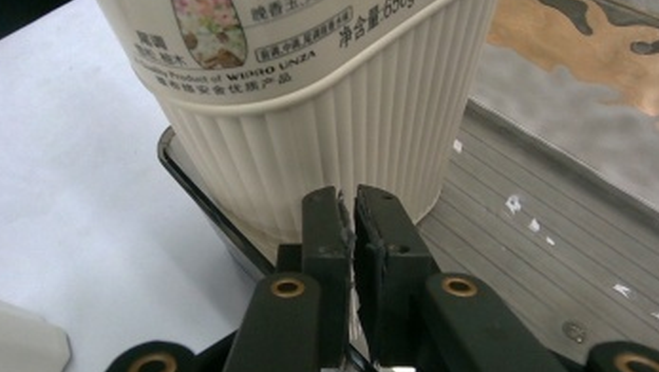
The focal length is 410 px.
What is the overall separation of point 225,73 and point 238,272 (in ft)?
0.434

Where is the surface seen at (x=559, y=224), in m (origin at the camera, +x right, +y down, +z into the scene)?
(0.101, 0.017, 0.186)

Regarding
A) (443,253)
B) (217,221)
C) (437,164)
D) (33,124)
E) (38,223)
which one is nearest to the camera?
(217,221)

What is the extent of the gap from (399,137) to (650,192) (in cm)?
14.8

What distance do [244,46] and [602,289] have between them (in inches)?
6.90

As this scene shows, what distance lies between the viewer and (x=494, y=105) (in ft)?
0.725

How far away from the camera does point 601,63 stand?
0.166m

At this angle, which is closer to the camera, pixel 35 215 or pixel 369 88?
pixel 369 88

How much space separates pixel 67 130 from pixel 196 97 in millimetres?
213

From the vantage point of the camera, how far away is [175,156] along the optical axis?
12.5 cm

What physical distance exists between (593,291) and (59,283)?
0.234 m

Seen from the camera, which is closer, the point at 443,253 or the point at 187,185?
the point at 187,185

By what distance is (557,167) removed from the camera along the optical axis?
202 mm

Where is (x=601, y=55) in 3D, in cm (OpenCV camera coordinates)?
(10.5, -5.0, 16.5)

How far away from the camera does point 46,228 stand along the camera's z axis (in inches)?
7.96

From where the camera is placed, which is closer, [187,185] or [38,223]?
[187,185]

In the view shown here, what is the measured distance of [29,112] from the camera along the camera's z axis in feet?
0.815

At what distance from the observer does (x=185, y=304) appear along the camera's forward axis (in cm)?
17.7

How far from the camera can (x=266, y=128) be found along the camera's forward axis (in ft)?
0.261

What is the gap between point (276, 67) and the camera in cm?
6.8

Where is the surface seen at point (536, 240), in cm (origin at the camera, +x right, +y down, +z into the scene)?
(9.0, 2.4, 18.3)

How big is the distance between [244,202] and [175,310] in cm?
10.1

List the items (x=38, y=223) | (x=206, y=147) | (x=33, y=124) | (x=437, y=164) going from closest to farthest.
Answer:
(x=206, y=147) < (x=437, y=164) < (x=38, y=223) < (x=33, y=124)
